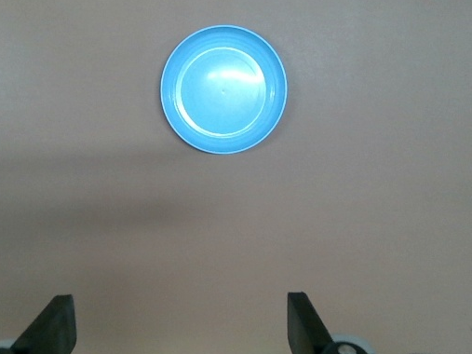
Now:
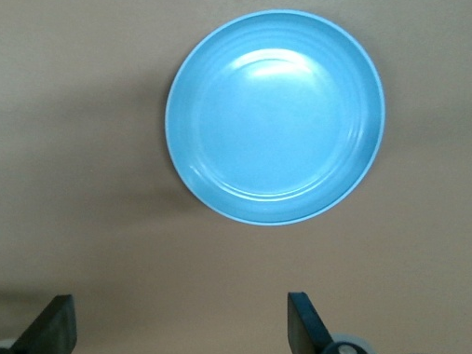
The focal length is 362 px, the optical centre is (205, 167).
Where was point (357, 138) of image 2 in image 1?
[270, 107]
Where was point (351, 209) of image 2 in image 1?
[265, 154]
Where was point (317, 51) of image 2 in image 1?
[254, 53]
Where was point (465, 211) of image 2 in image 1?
[333, 167]
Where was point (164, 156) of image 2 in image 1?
[156, 101]
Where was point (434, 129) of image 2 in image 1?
[317, 112]
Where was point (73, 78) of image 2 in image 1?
[110, 45]
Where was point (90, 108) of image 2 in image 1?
[117, 65]
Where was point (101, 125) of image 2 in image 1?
[121, 76]
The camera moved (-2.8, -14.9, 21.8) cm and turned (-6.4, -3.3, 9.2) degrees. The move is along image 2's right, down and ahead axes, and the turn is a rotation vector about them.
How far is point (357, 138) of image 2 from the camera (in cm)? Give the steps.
Match in image 1: (270, 107)
Lens distortion: small
Corrected for the turn = (270, 107) rotated by (6.4, 3.3, -9.2) degrees = (280, 52)
Disparity in y = 52 - 138 = -86 px
Pixels from centre = 52 - 167 = -115 px
Depth = (focal length * move down - pixels from centre * move ahead) / disparity = (362 * (-14.9) - (-115) * 21.8) / (-86) = (-5393.8 - (-2507)) / (-86) = -2886.8 / (-86) = 33.6 cm
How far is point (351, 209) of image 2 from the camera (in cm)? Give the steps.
Match in image 1: (265, 154)
Lens distortion: small
Corrected for the turn = (265, 154) rotated by (6.4, 3.3, -9.2) degrees = (281, 102)
Disparity in y = 102 - 209 = -107 px
Pixels from centre = 102 - 167 = -65 px
Depth = (focal length * move down - pixels from centre * move ahead) / disparity = (362 * (-14.9) - (-65) * 21.8) / (-107) = (-5393.8 - (-1417)) / (-107) = -3976.8 / (-107) = 37.2 cm
